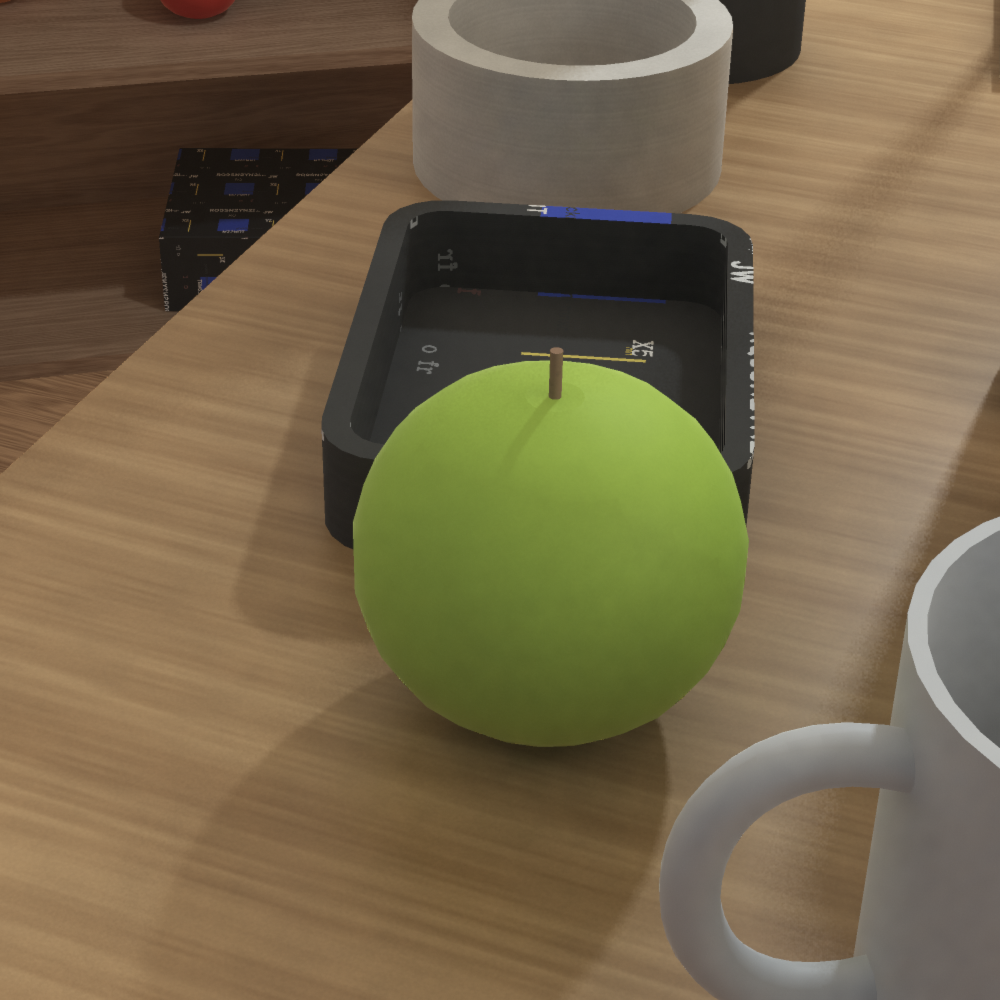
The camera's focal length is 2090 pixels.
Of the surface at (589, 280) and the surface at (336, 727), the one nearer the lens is the surface at (336, 727).
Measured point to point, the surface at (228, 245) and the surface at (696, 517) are 157.9 cm apart.
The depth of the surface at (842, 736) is 31.5 cm.
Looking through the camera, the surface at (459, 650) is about 39.4 cm away.
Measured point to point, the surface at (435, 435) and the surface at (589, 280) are 19.1 cm apart.
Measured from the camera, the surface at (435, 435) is 40.2 cm away.
